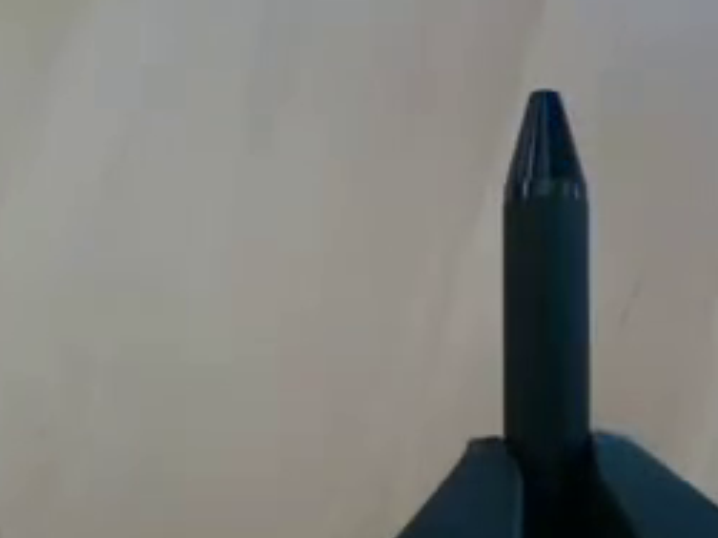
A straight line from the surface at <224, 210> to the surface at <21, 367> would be 4.8 cm long.
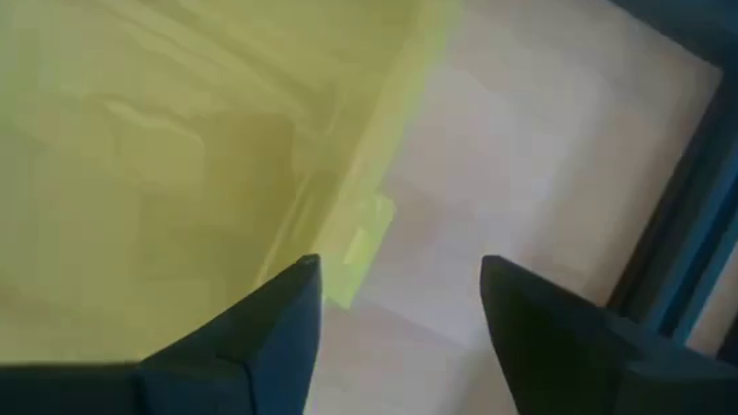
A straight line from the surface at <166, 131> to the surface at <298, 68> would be 5.1 cm long.
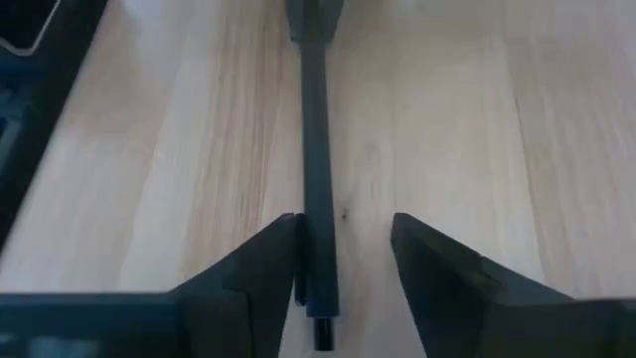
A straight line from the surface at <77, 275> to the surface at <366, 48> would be 11.2 cm long.
